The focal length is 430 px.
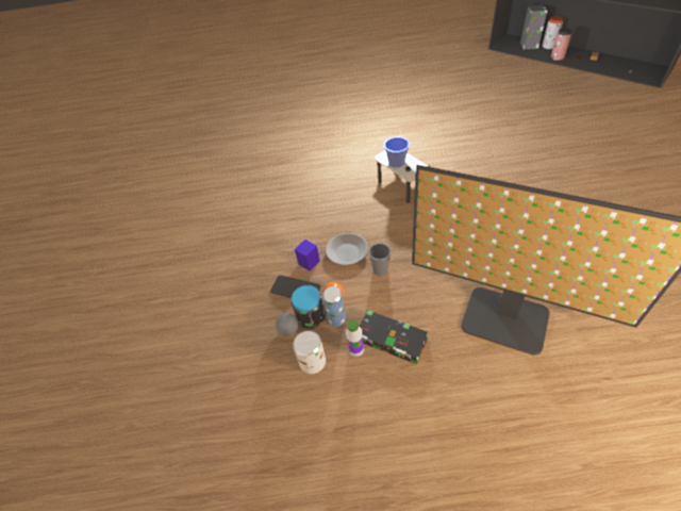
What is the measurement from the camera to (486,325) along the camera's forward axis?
1.230 metres

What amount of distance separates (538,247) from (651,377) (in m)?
0.480

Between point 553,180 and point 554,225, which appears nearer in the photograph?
point 554,225

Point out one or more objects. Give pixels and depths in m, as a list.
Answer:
- plate [346, 248]: 1.480 m
- cup [396, 157]: 1.514 m
- ball [286, 324]: 1.237 m
- monitor [541, 253]: 1.003 m

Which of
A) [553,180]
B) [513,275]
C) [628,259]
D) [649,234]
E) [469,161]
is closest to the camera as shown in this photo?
[649,234]

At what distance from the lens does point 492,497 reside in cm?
96.2

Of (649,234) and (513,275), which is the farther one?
(513,275)

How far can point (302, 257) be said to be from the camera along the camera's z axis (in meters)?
1.396

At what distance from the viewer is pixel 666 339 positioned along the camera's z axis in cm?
116.1

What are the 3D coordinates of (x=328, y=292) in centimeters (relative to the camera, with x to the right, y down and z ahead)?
(-3.4, 10.2, 120.6)

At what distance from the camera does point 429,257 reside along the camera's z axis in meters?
1.181

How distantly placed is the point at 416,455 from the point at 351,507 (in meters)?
0.190

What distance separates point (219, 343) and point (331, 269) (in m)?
0.417

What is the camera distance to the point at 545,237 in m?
0.965

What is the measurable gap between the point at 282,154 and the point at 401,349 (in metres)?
1.067

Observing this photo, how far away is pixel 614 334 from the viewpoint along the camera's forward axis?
1.184 metres

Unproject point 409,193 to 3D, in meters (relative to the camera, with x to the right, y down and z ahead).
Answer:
(0.247, -0.224, 1.562)

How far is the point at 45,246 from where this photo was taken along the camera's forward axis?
1.642 meters
